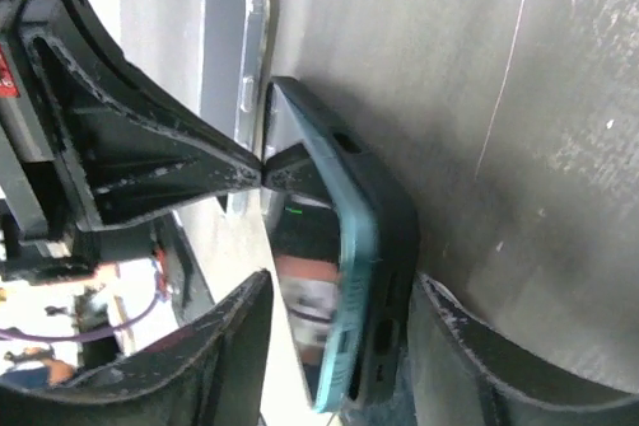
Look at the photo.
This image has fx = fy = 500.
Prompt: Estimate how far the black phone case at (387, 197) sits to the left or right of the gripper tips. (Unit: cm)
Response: 1.3 to the right

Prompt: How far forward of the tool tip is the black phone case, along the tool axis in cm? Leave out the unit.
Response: 1.1

